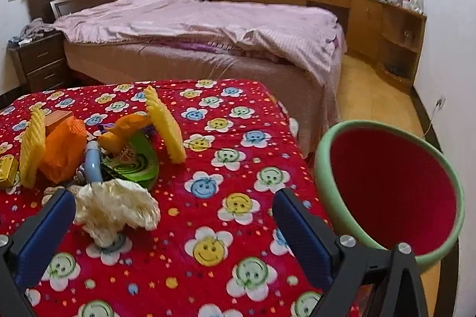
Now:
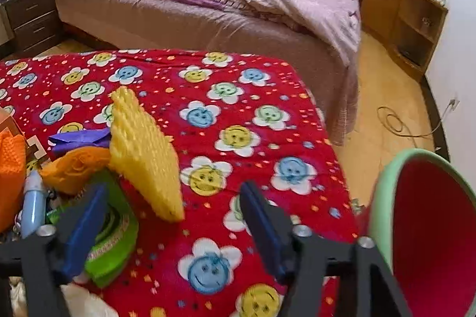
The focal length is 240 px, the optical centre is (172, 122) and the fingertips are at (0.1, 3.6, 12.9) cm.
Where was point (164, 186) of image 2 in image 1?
[178, 140]
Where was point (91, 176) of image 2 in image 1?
[133, 135]
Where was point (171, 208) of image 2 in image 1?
[181, 153]
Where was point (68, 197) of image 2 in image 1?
[113, 155]
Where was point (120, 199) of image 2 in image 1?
[149, 148]
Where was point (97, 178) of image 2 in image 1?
[137, 135]
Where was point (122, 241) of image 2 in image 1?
[150, 172]
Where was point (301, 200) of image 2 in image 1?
[260, 150]
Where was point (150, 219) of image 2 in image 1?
[165, 165]
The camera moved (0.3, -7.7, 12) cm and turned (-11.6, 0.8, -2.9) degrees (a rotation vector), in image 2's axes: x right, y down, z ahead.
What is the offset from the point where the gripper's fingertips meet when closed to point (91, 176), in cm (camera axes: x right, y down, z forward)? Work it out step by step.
In image 1: (133, 135)
Lens distortion: small
Without the rotation = (133, 135) rotated by (11.6, -0.8, 2.9) degrees = (130, 84)
Shift in y = 84 − 176 = -92 px
Pixels from centre = 84 − 122 = -38 px
Depth = (focal length × move down − pixels from centre × move ahead) ÷ shift = (240 × (-7.7) − (-38) × 12) ÷ (-92) = (-1848 − (-456)) ÷ (-92) = -1392 ÷ (-92) = 15.1 cm
Right of the camera ≈ -5.4 cm
Down from the camera ≈ 3.7 cm
From the fingertips = (right, down, depth) − fingertips = (-5.4, 3.7, 15.1) − (0.1, 3.6, 12.9) = (-5.5, 0.1, 2.2) cm
Between the fingers? no
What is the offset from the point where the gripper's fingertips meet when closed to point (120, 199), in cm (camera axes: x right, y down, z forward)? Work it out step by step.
In image 1: (149, 148)
Lens distortion: small
Without the rotation = (149, 148) rotated by (11.6, -0.8, 2.9) degrees = (146, 98)
Shift in y = 98 − 199 = -101 px
Pixels from centre = 98 − 122 = -24 px
Depth = (focal length × move down − pixels from centre × move ahead) ÷ shift = (240 × (-7.7) − (-24) × 12) ÷ (-101) = (-1848 − (-288)) ÷ (-101) = -1560 ÷ (-101) = 15.4 cm
Right of the camera ≈ -3.6 cm
Down from the camera ≈ 5.3 cm
From the fingertips = (right, down, depth) − fingertips = (-3.6, 5.3, 15.4) − (0.1, 3.6, 12.9) = (-3.7, 1.7, 2.5) cm
Between the fingers? no
